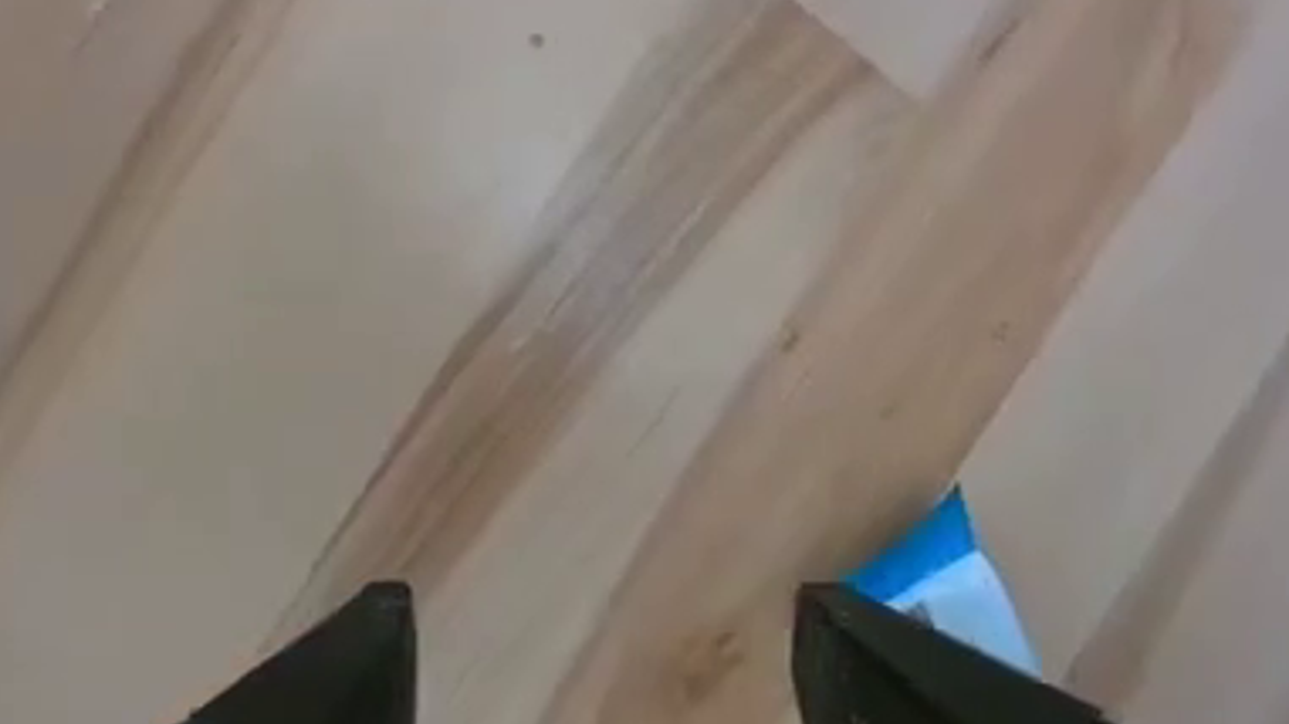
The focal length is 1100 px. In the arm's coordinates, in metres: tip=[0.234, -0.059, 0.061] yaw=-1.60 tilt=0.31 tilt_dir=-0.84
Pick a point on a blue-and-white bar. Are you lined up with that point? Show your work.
Blue-and-white bar: at (942, 580)
Spot straight below the gripper: (478, 497)
Gap right in the image ~ 0.079 m
Gap up in the image ~ -0.017 m
Image right, in the arm's axes = (cos(yaw), sin(yaw)) = (cos(-1.60), sin(-1.60)) = (-0.029, -1.000)
Image up, in the arm's axes = (-sin(yaw), cos(yaw)) = (1.000, -0.029)
Move = gap right * image right + gap up * image up = 0.079 * (-0.029, -1.000) + (-0.017) * (1.000, -0.029) = (-0.019, -0.079) m
Goal = tip + move = (0.234, -0.059) + (-0.019, -0.079) = (0.215, -0.138) m
Distance to move = sqrt((-0.019)**2 + (-0.079)**2) = 0.081 m
Lined up (within 0.02 m)? 0.081 >= 0.02, so no
